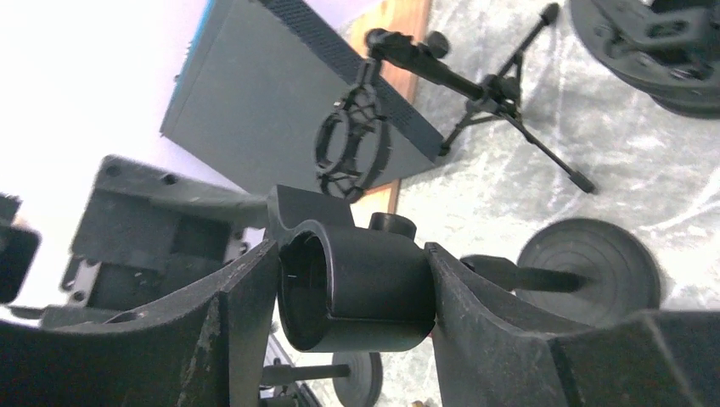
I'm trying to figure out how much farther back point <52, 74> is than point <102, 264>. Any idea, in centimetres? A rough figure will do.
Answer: Approx. 41 centimeters.
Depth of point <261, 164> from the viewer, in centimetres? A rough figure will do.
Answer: Approx. 61 centimeters.
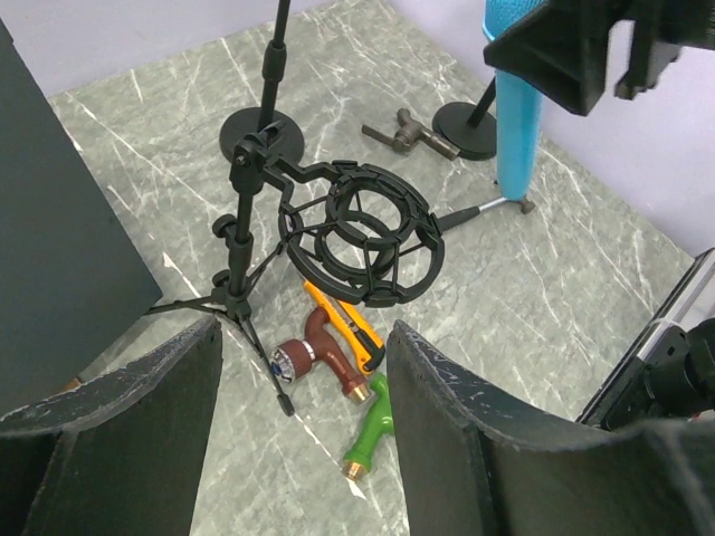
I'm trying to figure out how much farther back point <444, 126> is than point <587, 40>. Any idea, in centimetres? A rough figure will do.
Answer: Approx. 48 centimeters.
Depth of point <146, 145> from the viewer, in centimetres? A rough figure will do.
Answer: Approx. 58 centimeters.
